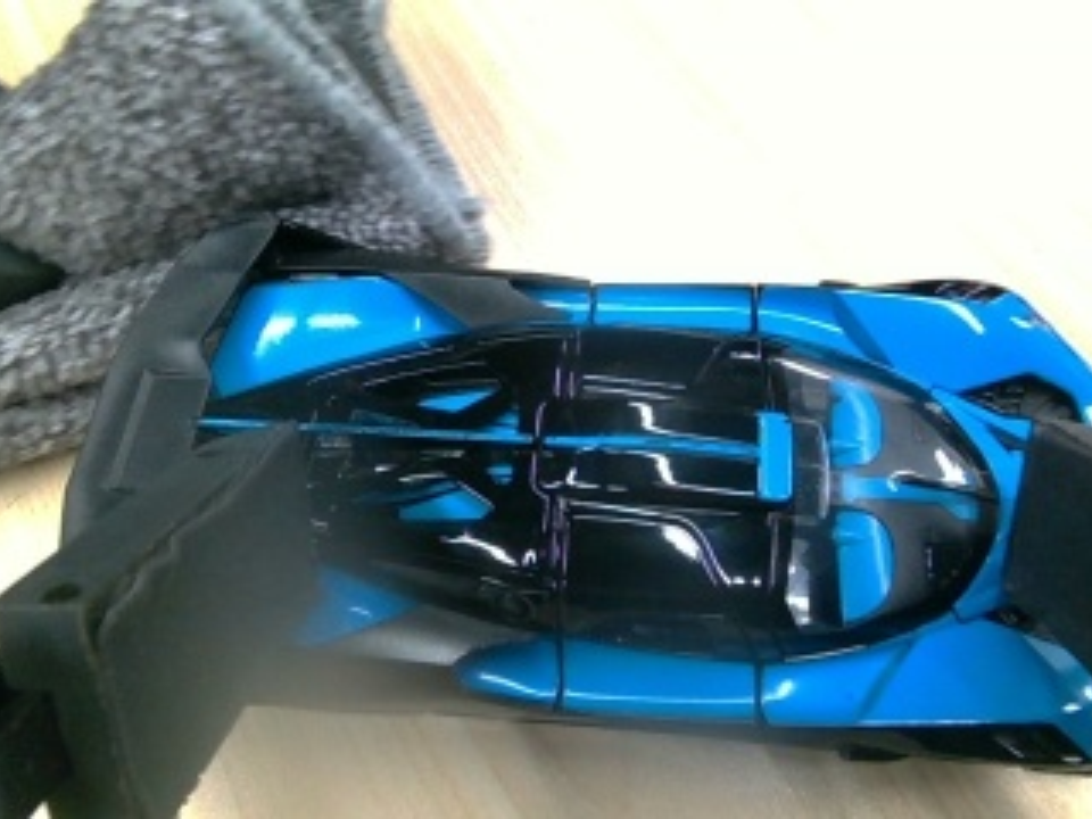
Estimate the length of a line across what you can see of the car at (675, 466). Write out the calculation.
Real span ≈ 6.2 cm
Endpoints: (664, 725), (683, 285)
Span in the image = √((683 − 664)² + (725 − 285)²) = 440 px
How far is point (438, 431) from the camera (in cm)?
9.7
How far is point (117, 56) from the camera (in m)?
0.100
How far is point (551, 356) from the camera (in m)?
0.101
